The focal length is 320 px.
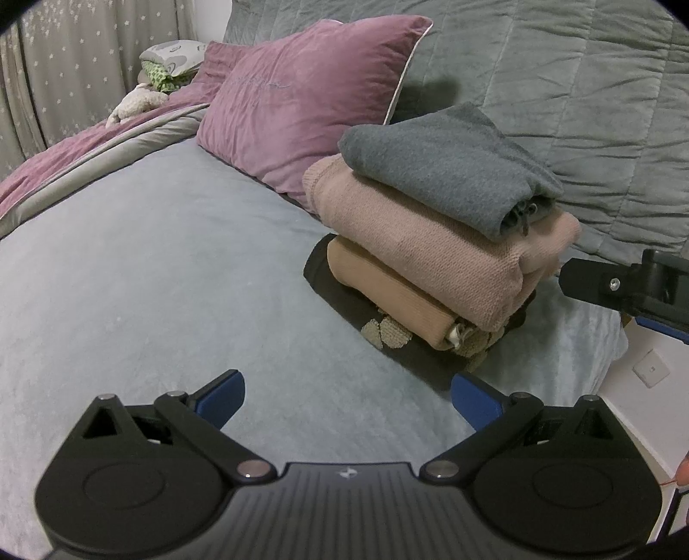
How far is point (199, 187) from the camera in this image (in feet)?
2.043

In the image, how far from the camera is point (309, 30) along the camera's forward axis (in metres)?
0.459

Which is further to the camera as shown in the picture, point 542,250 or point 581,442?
point 542,250

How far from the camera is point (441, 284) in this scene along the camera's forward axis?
0.787ft

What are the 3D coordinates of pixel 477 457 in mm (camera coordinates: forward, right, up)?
(63, 30, -36)

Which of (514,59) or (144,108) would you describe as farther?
(144,108)

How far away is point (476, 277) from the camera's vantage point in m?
0.217

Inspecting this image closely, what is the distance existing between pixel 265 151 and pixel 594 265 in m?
0.564

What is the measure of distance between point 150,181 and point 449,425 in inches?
32.24

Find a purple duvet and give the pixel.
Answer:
[78, 155]

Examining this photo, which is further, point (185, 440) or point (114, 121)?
point (114, 121)

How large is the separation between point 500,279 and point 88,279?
24.64 inches

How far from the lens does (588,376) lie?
0.330 m

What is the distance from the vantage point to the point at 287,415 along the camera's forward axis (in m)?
0.327

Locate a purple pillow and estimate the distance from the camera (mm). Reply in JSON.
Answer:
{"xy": [310, 99], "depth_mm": 438}

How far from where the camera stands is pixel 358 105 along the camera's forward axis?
1.365 feet

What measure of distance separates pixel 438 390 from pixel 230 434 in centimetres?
23.6

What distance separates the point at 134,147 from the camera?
72.7 centimetres

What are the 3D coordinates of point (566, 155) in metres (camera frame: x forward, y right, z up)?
(0.357, 0.324, 0.211)

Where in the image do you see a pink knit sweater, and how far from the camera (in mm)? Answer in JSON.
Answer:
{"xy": [414, 241], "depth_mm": 244}

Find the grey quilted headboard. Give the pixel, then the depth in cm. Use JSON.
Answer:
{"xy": [560, 78], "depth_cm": 31.5}

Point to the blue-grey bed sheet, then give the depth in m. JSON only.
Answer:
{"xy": [151, 280], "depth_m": 0.448}

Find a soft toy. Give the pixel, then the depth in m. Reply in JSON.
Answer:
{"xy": [138, 104], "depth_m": 0.755}
